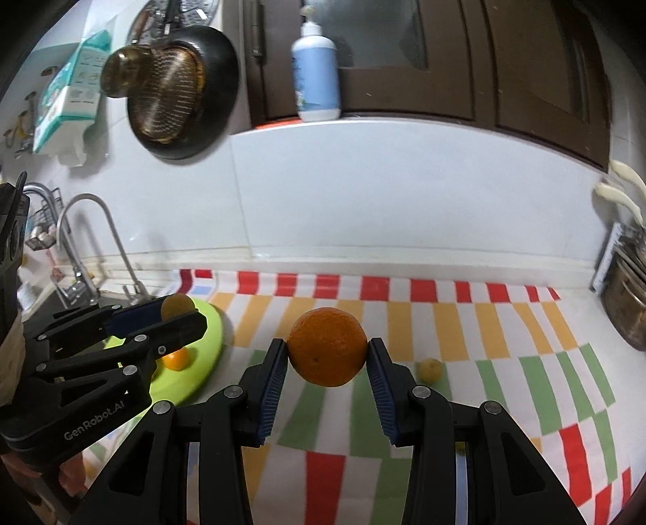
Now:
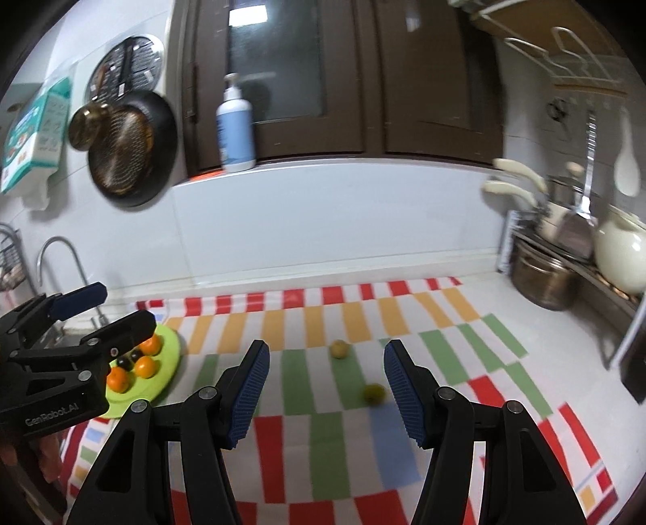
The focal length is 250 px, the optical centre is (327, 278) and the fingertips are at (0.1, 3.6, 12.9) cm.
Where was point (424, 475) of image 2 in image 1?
out of view
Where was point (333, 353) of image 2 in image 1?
[421, 374]
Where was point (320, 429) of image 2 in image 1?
[390, 479]
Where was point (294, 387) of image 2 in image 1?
[366, 416]
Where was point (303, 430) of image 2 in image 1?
[369, 479]
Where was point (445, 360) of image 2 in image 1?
[542, 397]
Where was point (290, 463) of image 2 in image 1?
[345, 518]
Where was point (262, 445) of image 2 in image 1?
[312, 490]
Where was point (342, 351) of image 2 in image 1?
[434, 375]
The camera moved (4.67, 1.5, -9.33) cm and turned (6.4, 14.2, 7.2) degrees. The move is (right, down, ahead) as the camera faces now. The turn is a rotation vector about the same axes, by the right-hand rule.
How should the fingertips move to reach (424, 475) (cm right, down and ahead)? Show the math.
Match in image 1: out of view, so can't triangulate
Depth by eye ≈ 17.7 cm
Right of the camera ≈ 9.7 cm
Down from the camera ≈ 19.9 cm
From the fingertips = (right, down, depth) − fingertips = (9.7, 19.9, 17.7) − (0.1, 3.6, 12.9) = (9.6, 16.3, 4.8) cm
Is that point where the fingertips would close? no
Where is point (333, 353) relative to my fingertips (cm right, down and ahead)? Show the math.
Match in image 1: (421, 374)
Lens distortion: too large to triangulate
Depth by eye ≈ 33.4 cm
Right of the camera ≈ 0.9 cm
Down from the camera ≈ 10.4 cm
From the fingertips = (right, down, depth) − fingertips = (0.9, 10.4, 33.4) − (0.1, 3.6, 12.9) = (0.8, 6.8, 20.5) cm
Is that point where the fingertips would close? no
